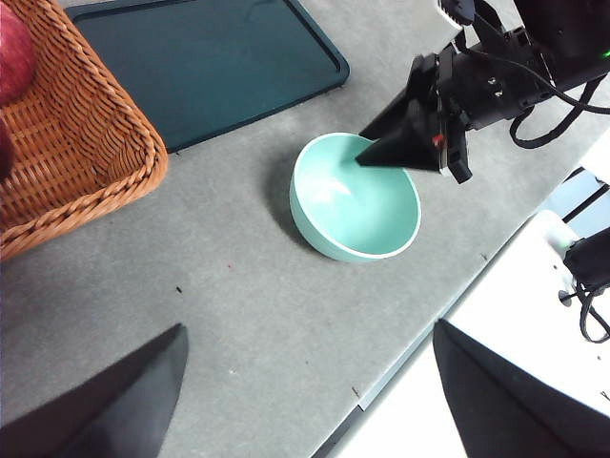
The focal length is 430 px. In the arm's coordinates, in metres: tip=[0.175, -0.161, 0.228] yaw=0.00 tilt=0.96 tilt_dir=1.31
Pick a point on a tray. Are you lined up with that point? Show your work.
Tray: at (205, 62)
Spot straight below the gripper: (206, 430)
Gap right in the image ≈ -0.044 m
Gap up in the image ≈ 0.327 m
Image right, in the arm's axes = (cos(yaw), sin(yaw)) = (cos(0.00), sin(0.00)) = (1.000, 0.000)
Image up, in the arm's axes = (-sin(yaw), cos(yaw)) = (0.000, 1.000)
Move = gap right · image right + gap up · image up = -0.044 · (1.000, 0.000) + 0.327 · (0.000, 1.000) = (-0.044, 0.327) m
New position = tip + move = (0.175, -0.161) + (-0.044, 0.327) = (0.131, 0.166) m
Distance to move = √((-0.044)² + 0.327²) = 0.330 m
Lined up (within 0.02 m)? 0.330 ≥ 0.02, so no
